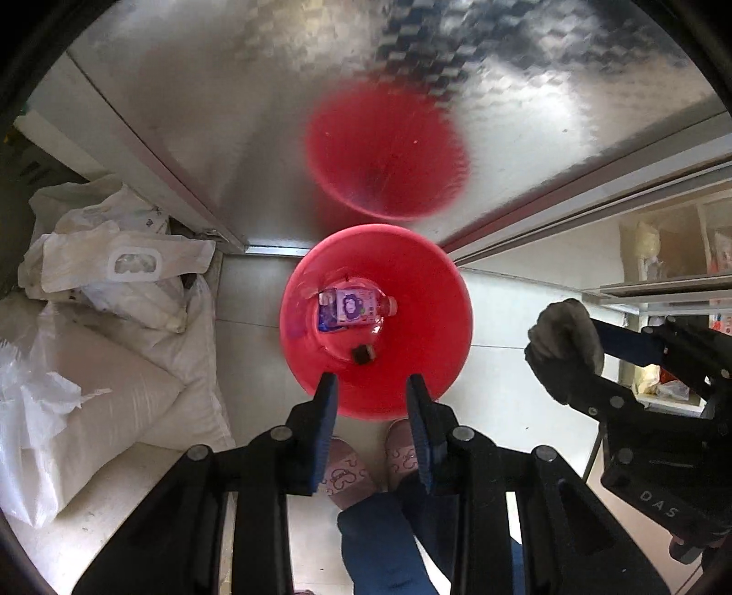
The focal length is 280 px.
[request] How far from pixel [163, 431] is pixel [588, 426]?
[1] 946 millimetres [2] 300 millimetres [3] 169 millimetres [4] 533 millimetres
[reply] 1
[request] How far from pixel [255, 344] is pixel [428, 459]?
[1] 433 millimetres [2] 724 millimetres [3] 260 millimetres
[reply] 1
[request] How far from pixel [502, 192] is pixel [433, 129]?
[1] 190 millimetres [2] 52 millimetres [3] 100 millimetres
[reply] 3
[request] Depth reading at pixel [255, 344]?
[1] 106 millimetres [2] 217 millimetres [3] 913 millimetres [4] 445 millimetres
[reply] 4
